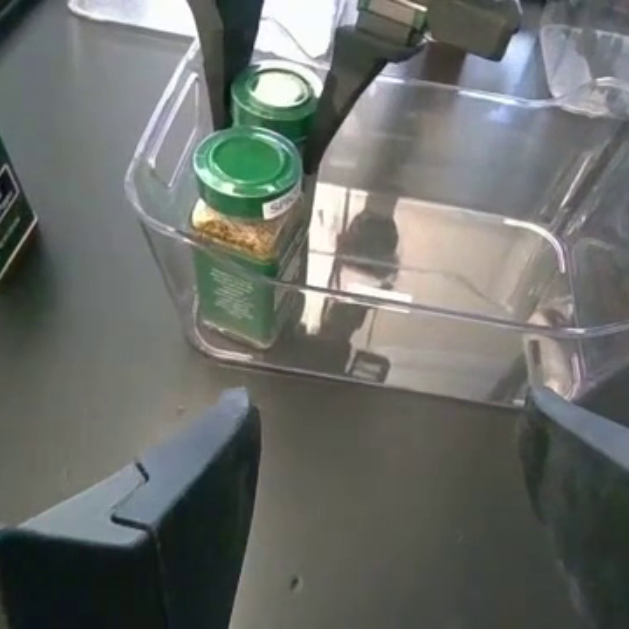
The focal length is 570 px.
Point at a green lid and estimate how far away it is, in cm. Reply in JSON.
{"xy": [247, 158], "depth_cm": 23.3}
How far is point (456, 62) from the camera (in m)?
0.505
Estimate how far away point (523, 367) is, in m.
0.278
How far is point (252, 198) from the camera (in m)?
0.225
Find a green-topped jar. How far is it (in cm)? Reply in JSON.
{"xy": [247, 217], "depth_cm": 23.2}
